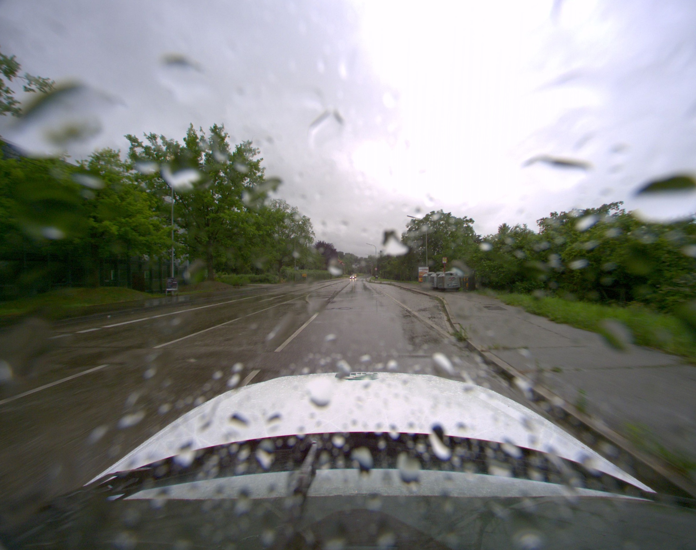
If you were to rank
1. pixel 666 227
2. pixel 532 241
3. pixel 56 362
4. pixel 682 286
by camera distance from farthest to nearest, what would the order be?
1. pixel 532 241
2. pixel 666 227
3. pixel 682 286
4. pixel 56 362

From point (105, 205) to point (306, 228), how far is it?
59289 mm

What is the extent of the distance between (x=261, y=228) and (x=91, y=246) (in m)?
11.5

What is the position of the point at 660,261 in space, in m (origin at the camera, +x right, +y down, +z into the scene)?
(11.91, -0.45, 10.07)

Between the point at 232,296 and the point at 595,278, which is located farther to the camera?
the point at 232,296

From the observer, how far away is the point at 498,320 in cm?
778

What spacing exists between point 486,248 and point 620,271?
25.4 ft

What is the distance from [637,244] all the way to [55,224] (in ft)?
79.8

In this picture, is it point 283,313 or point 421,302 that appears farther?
point 421,302

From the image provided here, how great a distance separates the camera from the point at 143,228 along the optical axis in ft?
49.9

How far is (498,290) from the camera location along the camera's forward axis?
17.9m

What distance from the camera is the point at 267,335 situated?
661 centimetres

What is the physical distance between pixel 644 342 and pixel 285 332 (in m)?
7.53

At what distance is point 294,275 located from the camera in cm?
4909

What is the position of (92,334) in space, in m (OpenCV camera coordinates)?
(-7.01, 1.62, 7.01)

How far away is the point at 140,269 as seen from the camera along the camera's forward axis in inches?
1060

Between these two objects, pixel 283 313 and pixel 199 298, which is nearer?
pixel 283 313

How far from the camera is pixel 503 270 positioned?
690 inches

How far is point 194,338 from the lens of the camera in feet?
20.7

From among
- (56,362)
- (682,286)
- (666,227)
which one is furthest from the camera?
(666,227)

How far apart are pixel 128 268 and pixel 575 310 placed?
3385 centimetres

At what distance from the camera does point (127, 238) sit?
14.0 metres

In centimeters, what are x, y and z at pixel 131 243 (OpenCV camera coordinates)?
(-1197, -161, 1405)
